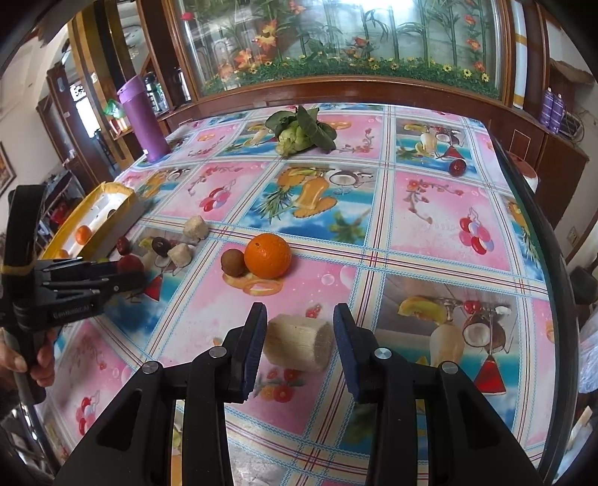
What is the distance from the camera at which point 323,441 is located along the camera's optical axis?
0.097 m

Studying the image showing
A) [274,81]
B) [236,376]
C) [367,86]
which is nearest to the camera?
[236,376]

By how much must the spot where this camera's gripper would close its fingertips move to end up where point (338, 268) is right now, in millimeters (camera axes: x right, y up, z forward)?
(30, 22, 45)

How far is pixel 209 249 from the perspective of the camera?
0.210 metres

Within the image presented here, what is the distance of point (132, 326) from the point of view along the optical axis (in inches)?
6.52

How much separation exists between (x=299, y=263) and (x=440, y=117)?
1.175 feet

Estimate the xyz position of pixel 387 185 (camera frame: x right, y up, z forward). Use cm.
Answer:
(9.8, 6.9, 23.0)

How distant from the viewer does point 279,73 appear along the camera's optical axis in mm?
959

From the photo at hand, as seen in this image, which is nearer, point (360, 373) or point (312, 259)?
point (360, 373)

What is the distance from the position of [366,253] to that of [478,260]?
0.341 feet

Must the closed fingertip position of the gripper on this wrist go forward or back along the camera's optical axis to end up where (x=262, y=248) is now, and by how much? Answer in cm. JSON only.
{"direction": "forward", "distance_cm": 3.3}

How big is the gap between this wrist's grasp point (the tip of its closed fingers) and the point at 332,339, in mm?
26

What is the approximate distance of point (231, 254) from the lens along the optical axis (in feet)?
0.572

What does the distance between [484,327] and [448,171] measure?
0.670 feet

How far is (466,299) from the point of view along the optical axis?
0.441 ft

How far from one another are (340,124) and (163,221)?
1.010ft

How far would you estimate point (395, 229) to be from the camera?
7.44 inches

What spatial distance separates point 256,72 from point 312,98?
0.364 metres

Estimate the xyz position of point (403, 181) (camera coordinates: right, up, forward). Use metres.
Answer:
(0.120, 0.077, 0.232)

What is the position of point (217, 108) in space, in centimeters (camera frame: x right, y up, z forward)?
(-49.3, 87.5, 117.1)

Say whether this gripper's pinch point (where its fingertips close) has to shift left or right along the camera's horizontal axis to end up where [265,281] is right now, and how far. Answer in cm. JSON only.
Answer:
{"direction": "left", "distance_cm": 2.6}

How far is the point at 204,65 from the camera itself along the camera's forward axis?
3.297ft

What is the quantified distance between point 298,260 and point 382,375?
127 mm

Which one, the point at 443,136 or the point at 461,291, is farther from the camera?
the point at 443,136

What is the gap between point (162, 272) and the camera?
202 mm

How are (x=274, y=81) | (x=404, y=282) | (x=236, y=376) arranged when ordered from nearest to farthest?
(x=236, y=376) < (x=404, y=282) < (x=274, y=81)

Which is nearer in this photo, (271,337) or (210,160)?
(271,337)
